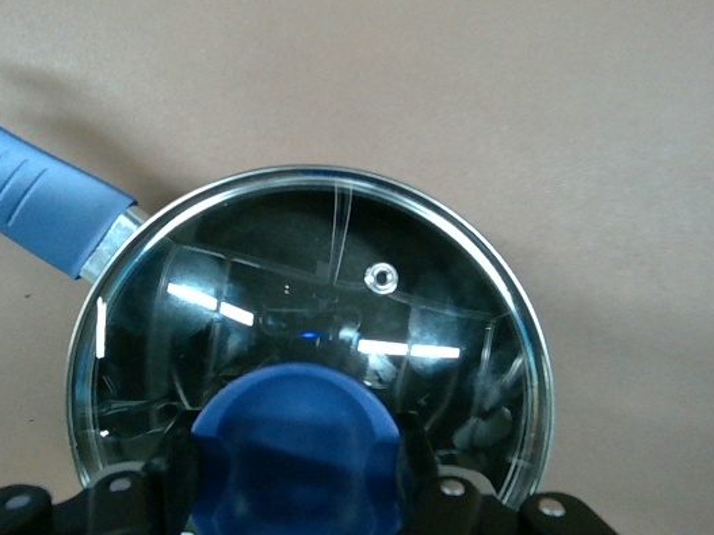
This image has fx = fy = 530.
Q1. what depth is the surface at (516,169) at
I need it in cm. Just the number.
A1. 26.5

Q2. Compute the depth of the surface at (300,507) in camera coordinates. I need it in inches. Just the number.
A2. 5.8

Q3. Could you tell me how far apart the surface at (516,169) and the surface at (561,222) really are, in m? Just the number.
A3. 0.035

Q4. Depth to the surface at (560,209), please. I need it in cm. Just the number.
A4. 26.7

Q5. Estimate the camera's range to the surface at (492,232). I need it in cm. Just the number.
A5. 26.7

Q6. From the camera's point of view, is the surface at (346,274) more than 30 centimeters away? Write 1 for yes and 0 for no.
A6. 0

